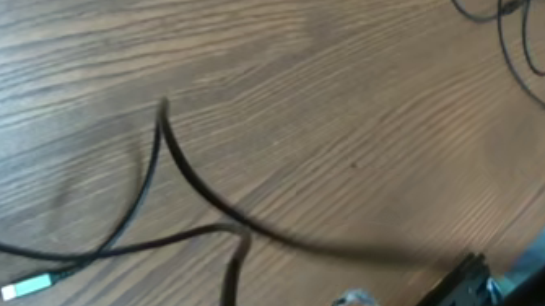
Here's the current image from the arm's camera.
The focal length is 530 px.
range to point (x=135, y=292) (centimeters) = 38
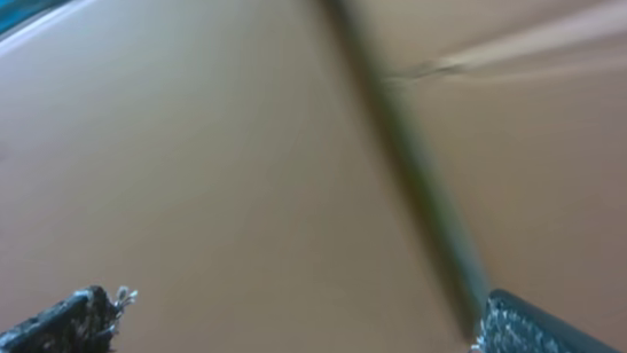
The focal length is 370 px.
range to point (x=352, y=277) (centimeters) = 60
